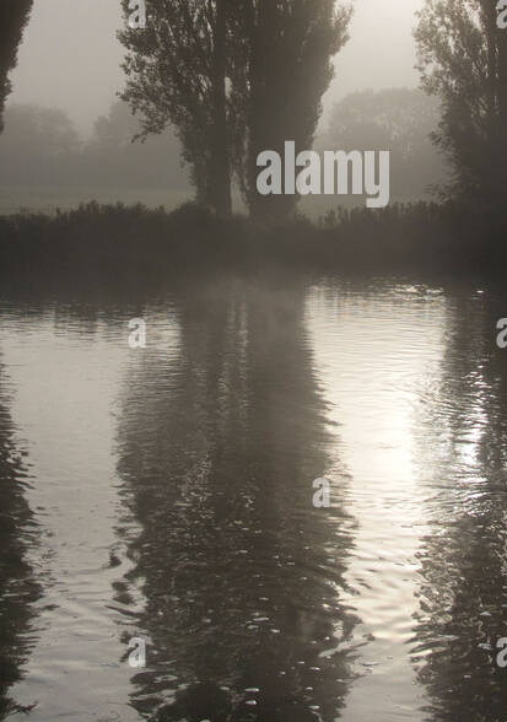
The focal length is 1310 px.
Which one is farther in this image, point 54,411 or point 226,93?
point 226,93

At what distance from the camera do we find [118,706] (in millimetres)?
4822

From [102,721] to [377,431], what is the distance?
5625 millimetres

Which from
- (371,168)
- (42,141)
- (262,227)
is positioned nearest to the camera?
(262,227)

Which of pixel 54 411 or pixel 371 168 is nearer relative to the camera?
pixel 54 411

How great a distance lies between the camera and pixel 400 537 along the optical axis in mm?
7161

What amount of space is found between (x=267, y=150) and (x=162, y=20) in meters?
3.49

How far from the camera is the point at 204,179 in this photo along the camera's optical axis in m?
27.4

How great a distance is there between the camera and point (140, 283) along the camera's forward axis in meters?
24.0

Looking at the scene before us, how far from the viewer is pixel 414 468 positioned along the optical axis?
8.84m

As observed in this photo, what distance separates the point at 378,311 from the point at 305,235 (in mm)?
8023

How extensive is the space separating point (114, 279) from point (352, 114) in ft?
183

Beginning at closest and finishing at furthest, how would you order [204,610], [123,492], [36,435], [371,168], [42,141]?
[204,610], [123,492], [36,435], [371,168], [42,141]

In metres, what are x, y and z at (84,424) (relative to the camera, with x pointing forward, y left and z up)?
(10.32, 1.30, -0.48)

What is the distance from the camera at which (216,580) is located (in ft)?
21.0

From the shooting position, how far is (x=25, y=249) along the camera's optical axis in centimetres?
2516

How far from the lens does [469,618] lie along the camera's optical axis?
5.83 metres

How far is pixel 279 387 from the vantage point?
12204mm

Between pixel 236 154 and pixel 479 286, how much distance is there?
7.03 m

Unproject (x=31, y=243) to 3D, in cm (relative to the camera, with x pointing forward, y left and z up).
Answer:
(2533, 425, 226)

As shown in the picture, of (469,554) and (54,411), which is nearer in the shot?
(469,554)

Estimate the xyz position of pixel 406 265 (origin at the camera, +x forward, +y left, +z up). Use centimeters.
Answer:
(2667, -313, 194)

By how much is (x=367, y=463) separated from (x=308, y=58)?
20.0m
